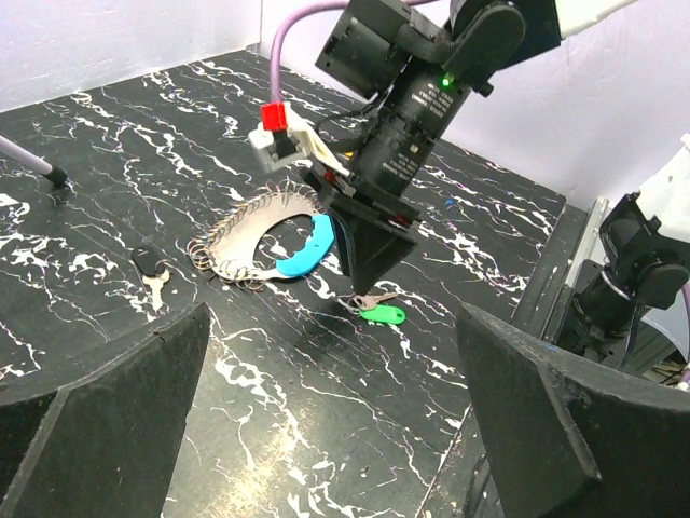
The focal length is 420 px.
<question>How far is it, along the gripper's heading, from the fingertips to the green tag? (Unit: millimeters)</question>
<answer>160</answer>
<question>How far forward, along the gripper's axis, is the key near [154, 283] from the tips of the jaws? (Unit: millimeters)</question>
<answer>169</answer>
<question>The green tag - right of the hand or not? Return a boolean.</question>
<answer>True</answer>
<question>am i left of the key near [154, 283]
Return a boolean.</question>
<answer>False</answer>
